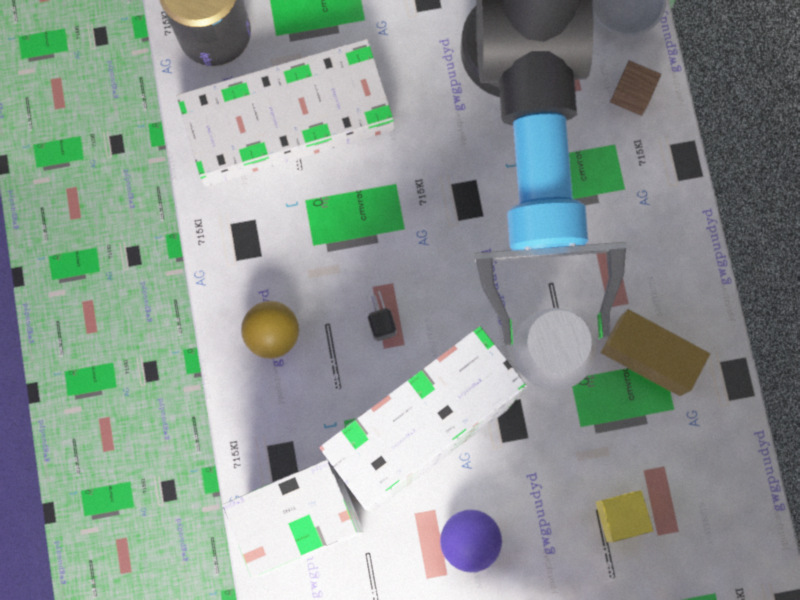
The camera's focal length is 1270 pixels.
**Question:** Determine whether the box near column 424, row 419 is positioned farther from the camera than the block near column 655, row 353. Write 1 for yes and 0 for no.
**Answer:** 0

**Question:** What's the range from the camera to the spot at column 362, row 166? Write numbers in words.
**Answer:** one hundred twenty-five centimetres

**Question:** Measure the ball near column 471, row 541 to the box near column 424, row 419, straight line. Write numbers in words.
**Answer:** nineteen centimetres

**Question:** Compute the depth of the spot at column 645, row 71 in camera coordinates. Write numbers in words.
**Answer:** one hundred twenty-three centimetres

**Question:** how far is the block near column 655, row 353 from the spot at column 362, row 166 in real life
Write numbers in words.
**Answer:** thirty-four centimetres

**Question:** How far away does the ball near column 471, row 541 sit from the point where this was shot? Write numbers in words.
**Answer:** one hundred thirteen centimetres

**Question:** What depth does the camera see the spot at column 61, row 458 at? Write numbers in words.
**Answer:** one hundred eighty-six centimetres

